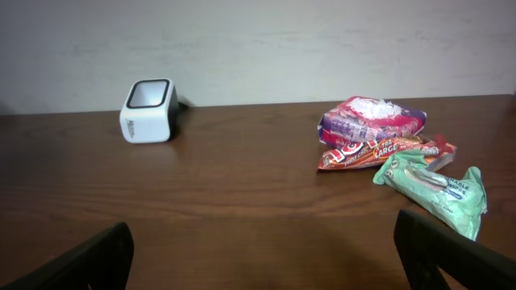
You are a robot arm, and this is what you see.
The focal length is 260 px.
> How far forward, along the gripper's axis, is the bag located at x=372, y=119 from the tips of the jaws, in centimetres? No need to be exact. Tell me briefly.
The axial distance from the jaws to the bag located at x=372, y=119 is 29 cm.
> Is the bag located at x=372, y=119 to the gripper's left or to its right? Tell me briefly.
To grasp the bag located at x=372, y=119, the jaws have to slide right.
